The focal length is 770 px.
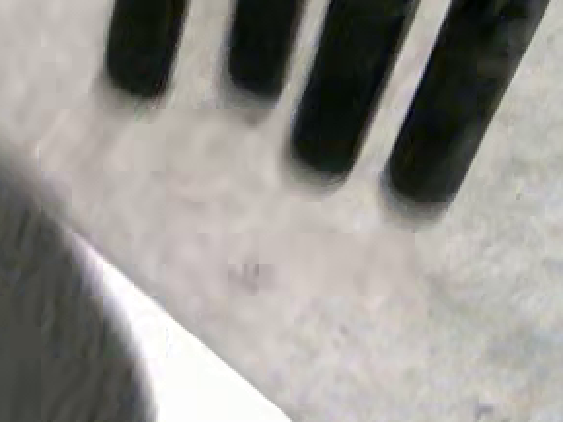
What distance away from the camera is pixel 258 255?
61.9 cm

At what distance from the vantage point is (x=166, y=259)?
63.2 cm

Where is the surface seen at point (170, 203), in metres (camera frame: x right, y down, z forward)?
(-0.092, -0.006, 0.627)

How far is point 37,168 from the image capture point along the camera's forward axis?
645 millimetres

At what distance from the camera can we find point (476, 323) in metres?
0.597

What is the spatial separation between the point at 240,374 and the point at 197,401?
8.6 centimetres

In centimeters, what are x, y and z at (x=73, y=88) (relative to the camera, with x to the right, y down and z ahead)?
(-17.4, -10.3, 63.1)

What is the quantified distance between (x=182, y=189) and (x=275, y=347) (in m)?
0.149

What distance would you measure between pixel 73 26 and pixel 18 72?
63 mm

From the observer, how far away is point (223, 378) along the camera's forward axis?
60.8cm

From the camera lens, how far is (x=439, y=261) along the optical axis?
0.597m

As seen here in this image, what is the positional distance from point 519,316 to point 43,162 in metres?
0.397

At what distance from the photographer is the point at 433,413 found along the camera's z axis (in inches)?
23.96

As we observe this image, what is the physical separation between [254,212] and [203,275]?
0.067 meters

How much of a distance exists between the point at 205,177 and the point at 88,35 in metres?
0.153

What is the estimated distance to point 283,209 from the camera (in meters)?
0.613

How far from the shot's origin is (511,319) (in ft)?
1.946

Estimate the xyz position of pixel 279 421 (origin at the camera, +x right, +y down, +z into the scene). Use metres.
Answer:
(-0.002, 0.168, 0.612)
